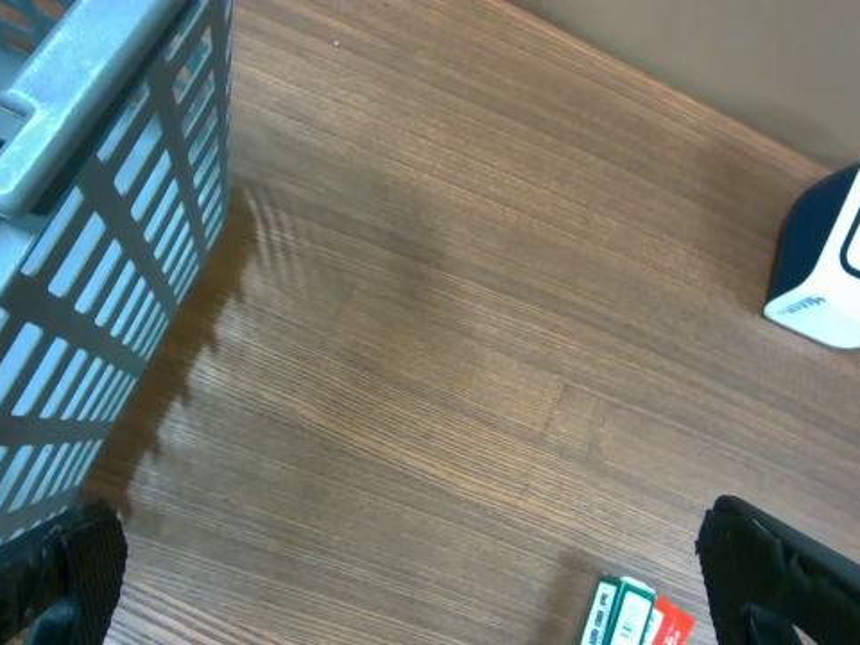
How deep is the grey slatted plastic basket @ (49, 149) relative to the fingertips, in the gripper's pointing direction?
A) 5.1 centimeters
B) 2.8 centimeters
A
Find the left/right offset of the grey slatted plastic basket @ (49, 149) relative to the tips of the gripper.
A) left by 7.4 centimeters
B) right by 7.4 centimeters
A
